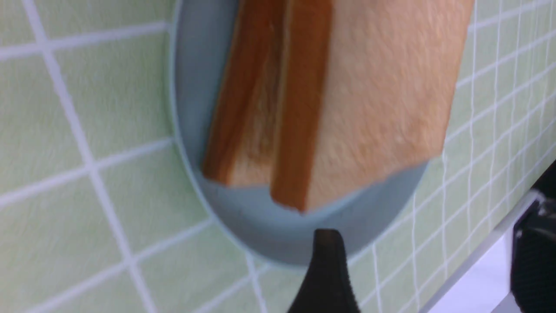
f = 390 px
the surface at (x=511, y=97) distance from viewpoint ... 37.7 centimetres
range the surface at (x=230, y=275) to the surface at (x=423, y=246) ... 18.7 centimetres
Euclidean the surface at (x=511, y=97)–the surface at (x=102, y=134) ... 37.8 centimetres
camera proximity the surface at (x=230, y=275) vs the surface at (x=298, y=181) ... the surface at (x=298, y=181)
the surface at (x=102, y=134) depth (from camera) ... 12.9 centimetres
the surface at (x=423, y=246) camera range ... 30.8 centimetres
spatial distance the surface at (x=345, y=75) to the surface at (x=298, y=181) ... 3.8 centimetres
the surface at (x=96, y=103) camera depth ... 12.6 centimetres
